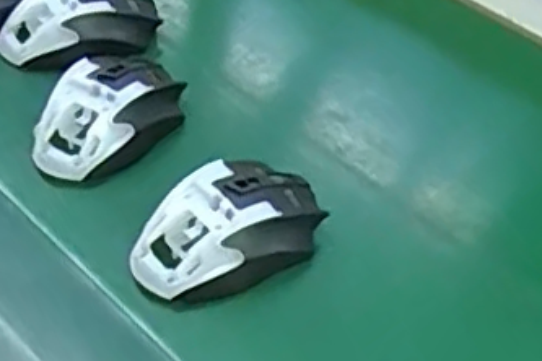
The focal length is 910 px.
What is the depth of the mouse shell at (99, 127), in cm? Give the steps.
Edge pixels: (38, 118), (183, 118)
True size ≈ 9.2 cm
Size in the image = 183 - 38 = 145 px
Depth = focal length · true size / size in the image = 910 · 9.2 / 145 = 57.7 cm
